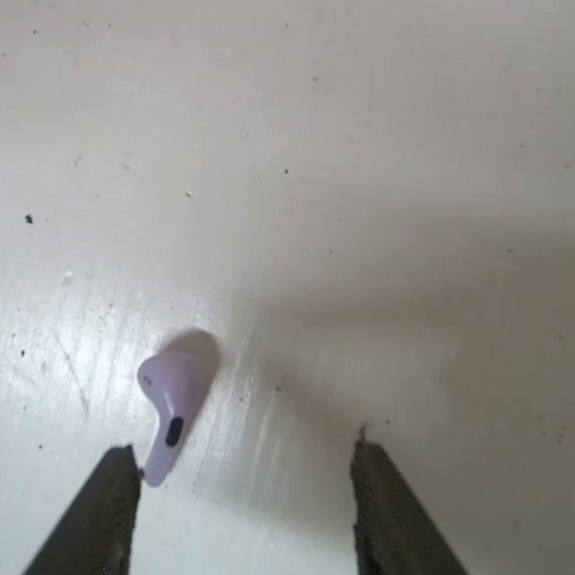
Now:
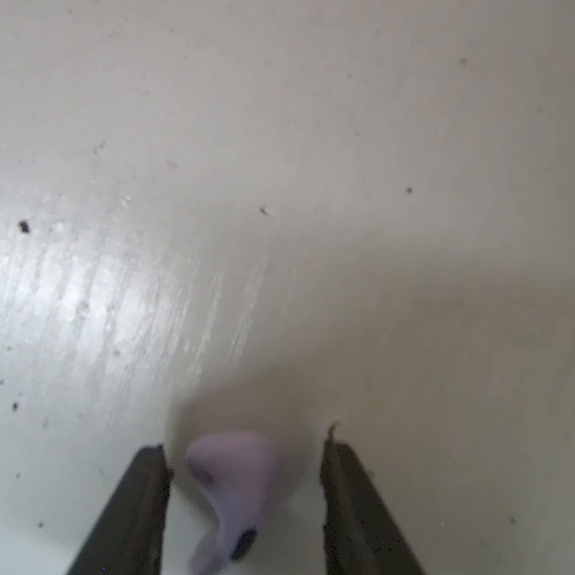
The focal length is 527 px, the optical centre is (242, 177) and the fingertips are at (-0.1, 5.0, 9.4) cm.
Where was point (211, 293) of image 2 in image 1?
[155, 256]
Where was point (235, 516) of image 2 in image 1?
[167, 408]
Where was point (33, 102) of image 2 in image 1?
[35, 134]
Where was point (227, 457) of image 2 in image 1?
[162, 367]
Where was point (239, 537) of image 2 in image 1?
[170, 424]
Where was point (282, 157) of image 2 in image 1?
[199, 156]
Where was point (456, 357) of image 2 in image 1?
[330, 291]
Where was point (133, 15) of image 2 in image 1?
[97, 70]
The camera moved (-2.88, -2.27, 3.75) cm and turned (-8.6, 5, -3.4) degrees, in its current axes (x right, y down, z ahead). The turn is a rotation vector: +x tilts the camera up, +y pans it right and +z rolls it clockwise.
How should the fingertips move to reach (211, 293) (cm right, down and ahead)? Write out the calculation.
Same point in image 1: (155, 256)
Lens distortion: small
With the camera's turn undone = (155, 256) rotated by (8.6, -5, 3.4) degrees = (106, 170)
Disparity in y = 170 − 293 = -123 px
Pixels from centre = 170 − 177 = -7 px
Depth = (focal length × move down − pixels from centre × move ahead) / disparity = (527 × (-2.27) − (-7) × 3.75) / (-123) = (-1196.29 − (-26.25)) / (-123) = -1170.04 / (-123) = 9.5 cm
Right of the camera = (x − centre x) × depth / focal length = (211 − 242) × 9.5 / 527 = -0.6 cm
Down from the camera = (y − centre y) × depth / focal length = (293 − 177) × 9.5 / 527 = 2.1 cm
Offset = (right, down, depth) − fingertips = (-0.6, 2.1, 9.5) − (-0.1, 5.0, 9.4) = (-0.5, -2.9, 0.1) cm
If I closed now, would that point be between the fingertips? no
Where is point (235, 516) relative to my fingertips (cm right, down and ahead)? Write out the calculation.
Same point in image 1: (167, 408)
Lens distortion: small
With the camera's turn undone = (167, 408) rotated by (8.6, -5, 3.4) degrees = (114, 316)
Disparity in y = 316 − 516 = -200 px
Pixels from centre = 316 − 177 = 139 px
Depth = (focal length × move down − pixels from centre × move ahead) / disparity = (527 × (-2.27) − 139 × 3.75) / (-200) = (-1196.29 − 521.25) / (-200) = -1717.54 / (-200) = 8.6 cm
Right of the camera ≈ -0.1 cm
Down from the camera ≈ 5.2 cm
Offset = (right, down, depth) − fingertips = (-0.1, 5.2, 8.6) − (-0.1, 5.0, 9.4) = (0.0, 0.2, -0.8) cm
If I closed now, would that point be between the fingertips? yes
